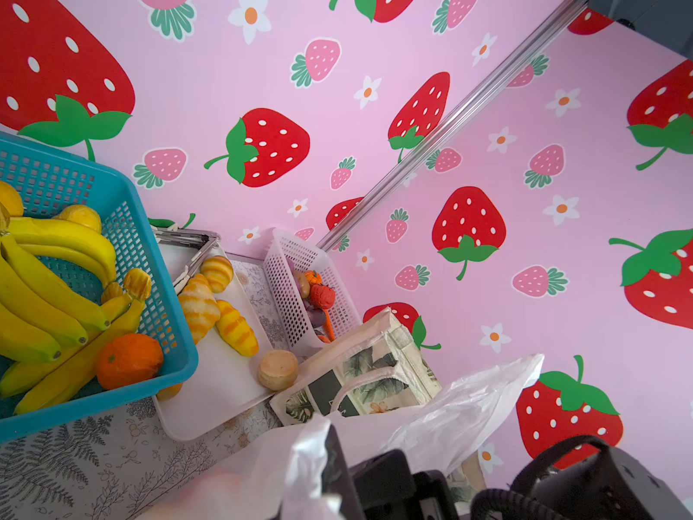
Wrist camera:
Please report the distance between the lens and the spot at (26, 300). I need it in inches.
Close to 12.0in.
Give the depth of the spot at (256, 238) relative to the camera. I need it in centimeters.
Estimated at 77.9cm.
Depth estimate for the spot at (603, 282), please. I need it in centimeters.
I'd say 63.9cm.
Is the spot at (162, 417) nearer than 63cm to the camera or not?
yes
